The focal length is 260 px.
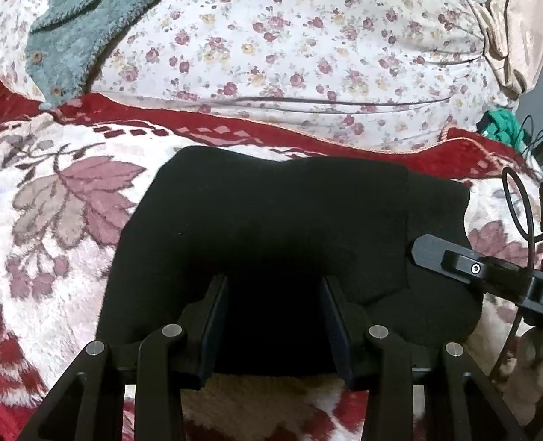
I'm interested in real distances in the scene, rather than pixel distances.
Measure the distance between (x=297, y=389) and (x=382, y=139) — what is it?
468mm

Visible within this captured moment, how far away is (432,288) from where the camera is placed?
13.0 cm

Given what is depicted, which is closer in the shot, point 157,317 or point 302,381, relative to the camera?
point 157,317

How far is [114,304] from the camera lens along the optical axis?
116 mm

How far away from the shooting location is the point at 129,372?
64 millimetres

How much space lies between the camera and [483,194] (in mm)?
346

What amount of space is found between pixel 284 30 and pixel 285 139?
0.219 meters

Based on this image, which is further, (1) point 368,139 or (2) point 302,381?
(1) point 368,139

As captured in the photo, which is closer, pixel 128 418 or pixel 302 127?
pixel 128 418

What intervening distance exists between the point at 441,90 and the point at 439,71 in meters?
0.056

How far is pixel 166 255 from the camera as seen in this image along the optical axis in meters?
0.130

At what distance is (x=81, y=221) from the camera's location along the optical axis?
0.567 feet

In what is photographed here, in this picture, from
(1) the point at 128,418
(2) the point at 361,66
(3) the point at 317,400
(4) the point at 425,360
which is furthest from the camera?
(2) the point at 361,66

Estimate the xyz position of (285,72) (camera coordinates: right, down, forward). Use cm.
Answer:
(2.3, -25.5, 40.1)

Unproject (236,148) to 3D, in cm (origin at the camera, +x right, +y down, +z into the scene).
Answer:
(-4.3, -9.0, 31.5)

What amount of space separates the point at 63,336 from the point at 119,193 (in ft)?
0.435

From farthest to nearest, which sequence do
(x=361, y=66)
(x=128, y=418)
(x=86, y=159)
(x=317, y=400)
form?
(x=361, y=66) > (x=86, y=159) > (x=317, y=400) > (x=128, y=418)

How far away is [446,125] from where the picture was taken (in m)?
0.464

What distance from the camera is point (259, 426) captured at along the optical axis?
0.394ft

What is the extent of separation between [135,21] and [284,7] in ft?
0.911

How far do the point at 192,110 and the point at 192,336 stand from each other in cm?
42.1

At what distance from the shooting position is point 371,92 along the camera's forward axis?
431mm

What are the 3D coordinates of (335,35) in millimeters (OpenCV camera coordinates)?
(125, -360, 410)
